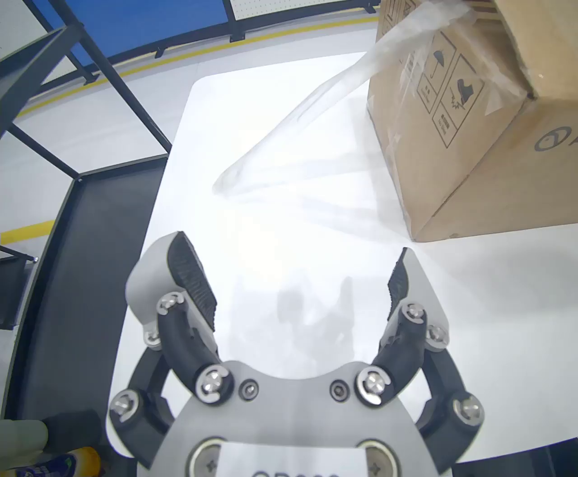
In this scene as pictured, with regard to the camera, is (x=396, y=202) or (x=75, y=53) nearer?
(x=396, y=202)

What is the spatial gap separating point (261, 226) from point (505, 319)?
0.880 feet

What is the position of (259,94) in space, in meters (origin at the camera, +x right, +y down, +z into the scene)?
(-0.059, -0.261, 0.382)

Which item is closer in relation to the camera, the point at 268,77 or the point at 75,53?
the point at 268,77

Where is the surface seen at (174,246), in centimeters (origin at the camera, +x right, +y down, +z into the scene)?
(-5.4, 0.4, 9.7)

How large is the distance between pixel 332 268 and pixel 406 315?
15.4 cm

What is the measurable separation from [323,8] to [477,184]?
2.427 meters

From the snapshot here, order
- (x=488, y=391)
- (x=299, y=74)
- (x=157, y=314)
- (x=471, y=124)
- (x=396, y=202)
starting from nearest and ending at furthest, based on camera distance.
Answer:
(x=157, y=314) → (x=471, y=124) → (x=488, y=391) → (x=396, y=202) → (x=299, y=74)

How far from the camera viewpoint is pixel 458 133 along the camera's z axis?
0.454 feet

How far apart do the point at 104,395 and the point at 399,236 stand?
0.589 meters

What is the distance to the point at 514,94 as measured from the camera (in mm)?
93

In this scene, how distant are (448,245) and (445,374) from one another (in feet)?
0.647

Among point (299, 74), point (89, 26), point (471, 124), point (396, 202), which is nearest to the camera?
point (471, 124)

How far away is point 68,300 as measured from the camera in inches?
19.40

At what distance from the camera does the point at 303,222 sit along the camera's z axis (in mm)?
264

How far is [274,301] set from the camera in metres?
0.227

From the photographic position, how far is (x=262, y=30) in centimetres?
173.8

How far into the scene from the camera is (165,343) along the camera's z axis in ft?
0.222

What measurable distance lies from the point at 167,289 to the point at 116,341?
0.512 metres

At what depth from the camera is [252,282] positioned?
0.239m

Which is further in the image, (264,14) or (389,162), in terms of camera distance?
(264,14)

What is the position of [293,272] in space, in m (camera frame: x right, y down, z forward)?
(0.002, 0.037, 0.238)

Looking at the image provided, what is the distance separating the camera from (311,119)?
0.203 m
